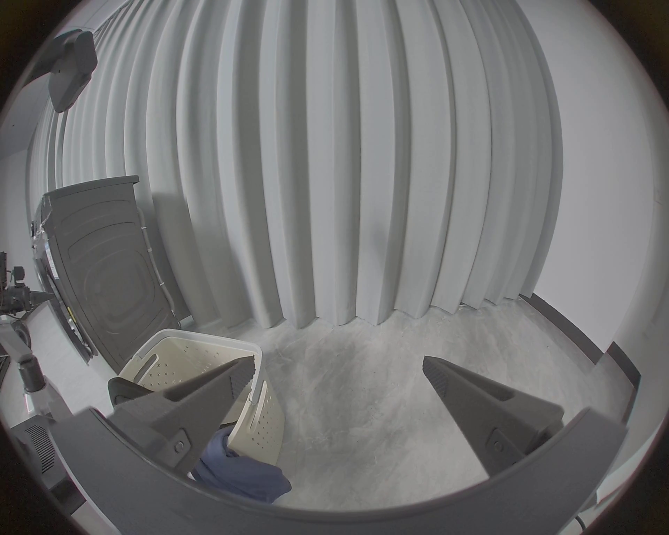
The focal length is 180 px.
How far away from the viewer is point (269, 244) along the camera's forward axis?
0.78 meters

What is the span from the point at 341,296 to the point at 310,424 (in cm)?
53.9

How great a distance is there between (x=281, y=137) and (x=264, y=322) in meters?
0.83

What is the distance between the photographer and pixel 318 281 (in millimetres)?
858

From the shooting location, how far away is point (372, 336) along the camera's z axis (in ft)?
2.81

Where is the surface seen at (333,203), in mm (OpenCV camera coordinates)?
(-4, -238, 660)

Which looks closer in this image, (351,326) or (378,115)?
(378,115)

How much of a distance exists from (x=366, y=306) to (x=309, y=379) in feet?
1.44

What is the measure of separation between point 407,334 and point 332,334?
0.38 m

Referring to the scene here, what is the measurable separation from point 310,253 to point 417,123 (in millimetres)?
728

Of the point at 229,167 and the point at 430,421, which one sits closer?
the point at 430,421

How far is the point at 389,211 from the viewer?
0.67 meters

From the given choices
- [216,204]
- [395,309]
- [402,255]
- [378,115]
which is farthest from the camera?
[395,309]

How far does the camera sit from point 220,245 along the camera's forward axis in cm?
74.8

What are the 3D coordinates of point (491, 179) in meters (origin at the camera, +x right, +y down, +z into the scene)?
(0.756, -0.422, 0.650)

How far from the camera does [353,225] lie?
73.6 centimetres

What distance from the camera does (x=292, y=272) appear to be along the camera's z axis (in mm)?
762

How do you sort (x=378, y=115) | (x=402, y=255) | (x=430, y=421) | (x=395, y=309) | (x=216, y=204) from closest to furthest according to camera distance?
(x=430, y=421) < (x=378, y=115) < (x=216, y=204) < (x=402, y=255) < (x=395, y=309)

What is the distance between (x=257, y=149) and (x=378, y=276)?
73.0cm

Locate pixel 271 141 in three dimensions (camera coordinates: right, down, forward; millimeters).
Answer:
(-232, -459, 561)

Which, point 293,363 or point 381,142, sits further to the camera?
point 293,363

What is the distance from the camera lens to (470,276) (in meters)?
0.88

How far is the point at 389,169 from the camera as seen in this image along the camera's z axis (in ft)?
1.99
